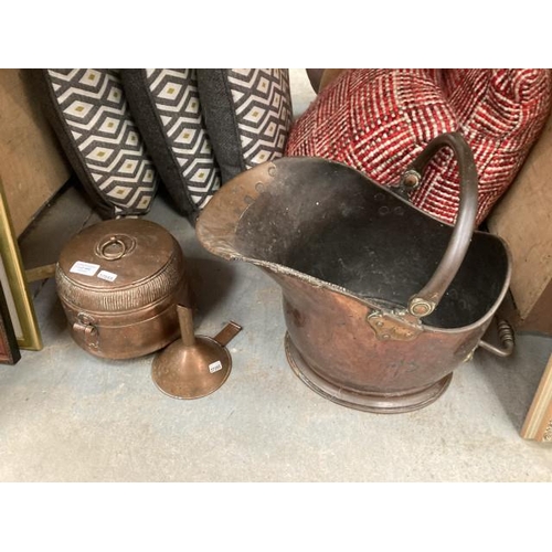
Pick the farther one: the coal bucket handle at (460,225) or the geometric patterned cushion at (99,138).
geometric patterned cushion
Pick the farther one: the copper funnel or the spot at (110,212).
spot at (110,212)
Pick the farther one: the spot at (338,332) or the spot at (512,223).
spot at (512,223)
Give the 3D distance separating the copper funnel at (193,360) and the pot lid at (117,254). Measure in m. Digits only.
0.19
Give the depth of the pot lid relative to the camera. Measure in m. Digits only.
1.31
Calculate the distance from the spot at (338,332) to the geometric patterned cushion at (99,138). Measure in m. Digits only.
0.56
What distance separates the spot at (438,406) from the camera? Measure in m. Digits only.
1.32
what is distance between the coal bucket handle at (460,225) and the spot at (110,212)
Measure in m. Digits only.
0.78
